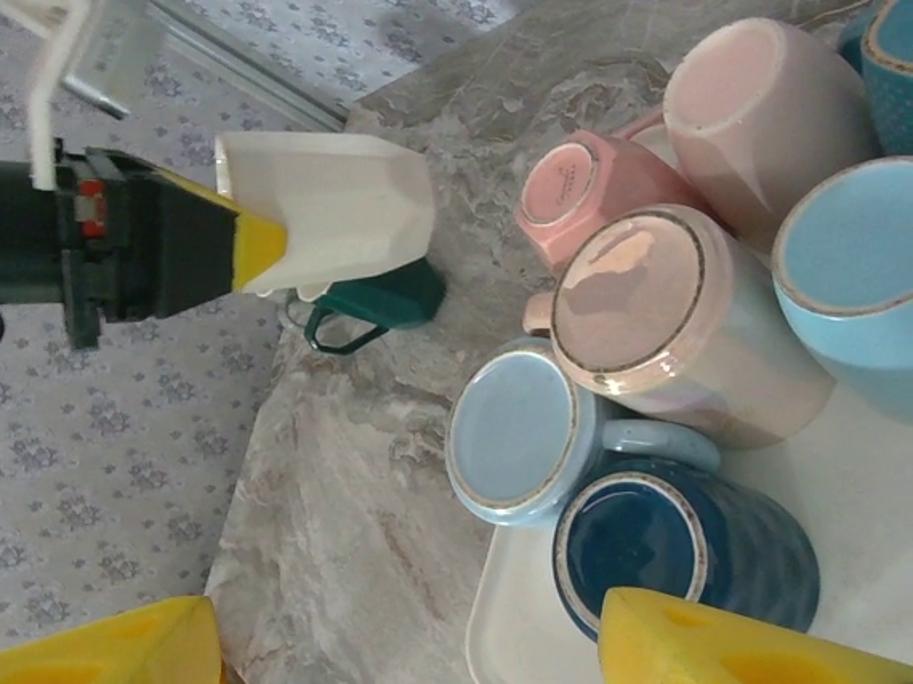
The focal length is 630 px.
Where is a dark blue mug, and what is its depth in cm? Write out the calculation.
Position in the image: (659, 524)
Opposite edges: (552, 552), (808, 540)
Size in the image = √((808 - 552)² + (552 - 540)²) = 256 px
True size ≈ 11.4 cm
Distance from the camera = focal length × true size / size in the image = 630 × 11.4 / 256 = 28.1 cm
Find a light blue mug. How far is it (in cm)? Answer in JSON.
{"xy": [843, 247], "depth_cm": 21.1}
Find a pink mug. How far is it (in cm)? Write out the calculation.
Position in the image: (590, 180)
Opposite edges: (517, 223), (664, 162)
Size in the image = √((664 - 517)² + (223 - 162)²) = 159 px
True size ≈ 7.7 cm
Distance from the camera = focal length × true size / size in the image = 630 × 7.7 / 159 = 30.5 cm
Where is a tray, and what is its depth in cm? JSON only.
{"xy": [843, 473], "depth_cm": 28.2}
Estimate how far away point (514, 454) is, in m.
0.328
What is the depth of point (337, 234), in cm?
31.9
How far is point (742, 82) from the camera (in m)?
0.259
